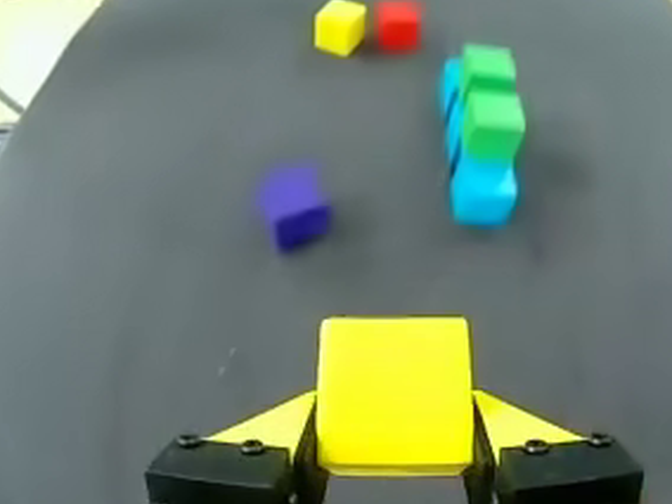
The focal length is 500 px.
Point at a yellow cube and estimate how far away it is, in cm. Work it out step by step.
Position in the image: (393, 393)
Edges: (315, 396), (474, 396)
Span in pixels = 474 − 315 = 159 px
Actual span ≈ 3.0 cm
Depth = focal length × actual span ÷ span in pixels = 500 × 3.0 ÷ 159 = 9.4 cm
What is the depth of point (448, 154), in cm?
33.4
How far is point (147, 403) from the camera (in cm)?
21.0
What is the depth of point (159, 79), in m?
0.34
